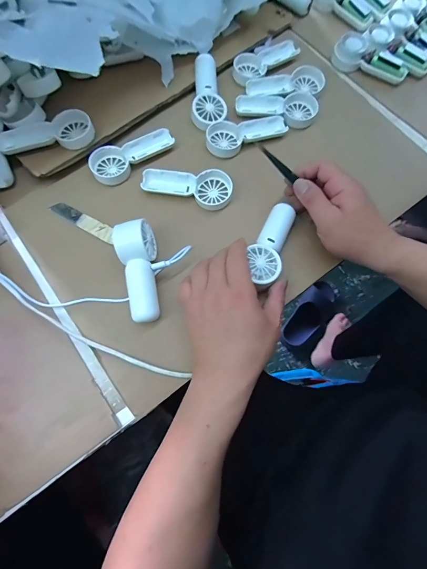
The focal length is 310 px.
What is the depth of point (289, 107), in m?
0.427
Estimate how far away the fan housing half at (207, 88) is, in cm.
42.7
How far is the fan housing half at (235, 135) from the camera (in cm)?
41.7
